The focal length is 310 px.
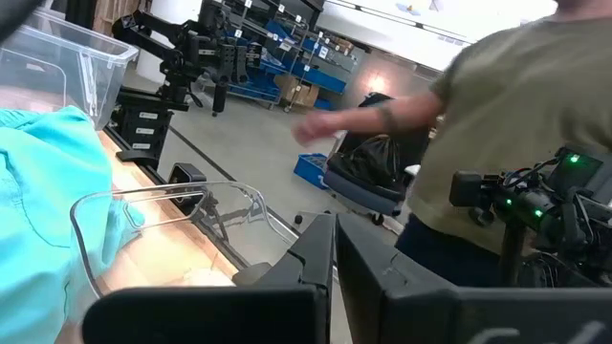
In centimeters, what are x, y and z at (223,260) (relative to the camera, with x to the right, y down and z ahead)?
(-10.2, 10.3, 37.3)

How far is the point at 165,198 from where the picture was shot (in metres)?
0.434

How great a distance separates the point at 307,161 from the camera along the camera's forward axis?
11.358ft

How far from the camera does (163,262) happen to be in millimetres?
330

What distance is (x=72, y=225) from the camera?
9.46 inches

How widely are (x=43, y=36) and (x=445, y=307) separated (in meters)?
0.534

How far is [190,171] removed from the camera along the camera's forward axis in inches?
17.09

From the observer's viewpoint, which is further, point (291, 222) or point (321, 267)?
point (291, 222)

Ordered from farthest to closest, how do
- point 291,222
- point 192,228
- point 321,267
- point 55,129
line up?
1. point 291,222
2. point 192,228
3. point 55,129
4. point 321,267

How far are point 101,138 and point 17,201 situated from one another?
337mm

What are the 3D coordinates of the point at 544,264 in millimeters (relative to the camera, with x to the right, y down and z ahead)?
(300, 113, 389)

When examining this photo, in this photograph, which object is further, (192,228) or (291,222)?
(291,222)

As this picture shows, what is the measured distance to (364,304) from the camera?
0.232 ft

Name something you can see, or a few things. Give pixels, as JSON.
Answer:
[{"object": "person", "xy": [507, 114]}]

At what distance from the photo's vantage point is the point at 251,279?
354 millimetres

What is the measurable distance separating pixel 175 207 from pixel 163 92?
52.7 cm

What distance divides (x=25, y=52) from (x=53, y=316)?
361 millimetres

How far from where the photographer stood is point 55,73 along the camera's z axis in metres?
0.439
